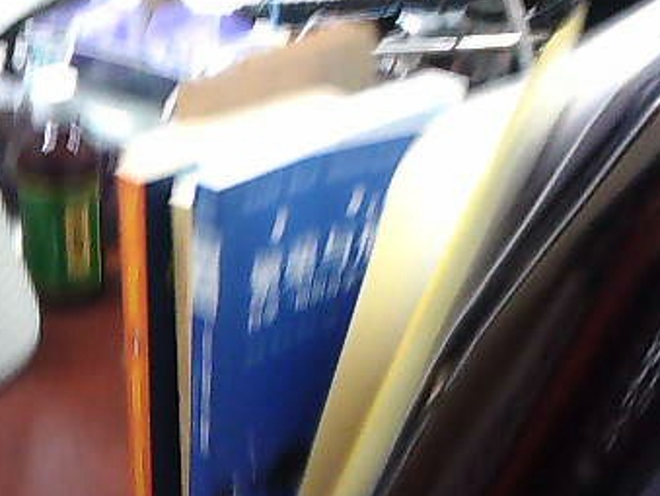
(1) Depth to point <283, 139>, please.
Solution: 0.381 metres
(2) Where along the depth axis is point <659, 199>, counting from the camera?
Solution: 0.301 metres
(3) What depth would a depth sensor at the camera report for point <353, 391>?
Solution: 0.315 metres
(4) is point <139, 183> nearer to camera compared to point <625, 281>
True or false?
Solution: false
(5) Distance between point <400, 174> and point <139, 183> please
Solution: 0.142 metres
